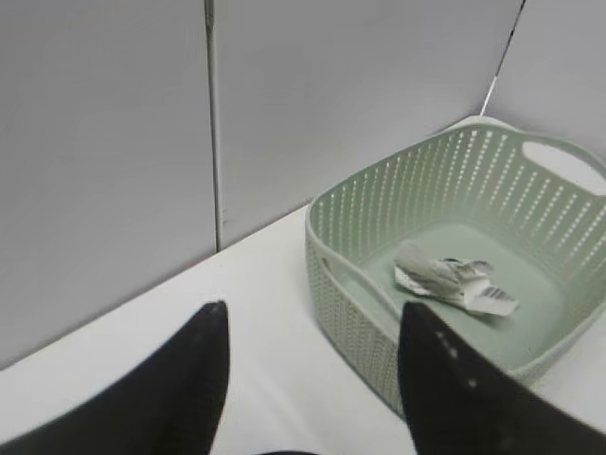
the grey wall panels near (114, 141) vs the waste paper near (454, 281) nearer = grey wall panels
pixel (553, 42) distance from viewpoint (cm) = 51
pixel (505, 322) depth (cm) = 34
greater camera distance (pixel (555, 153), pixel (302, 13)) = pixel (555, 153)
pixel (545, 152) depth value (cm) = 36
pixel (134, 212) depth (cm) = 30
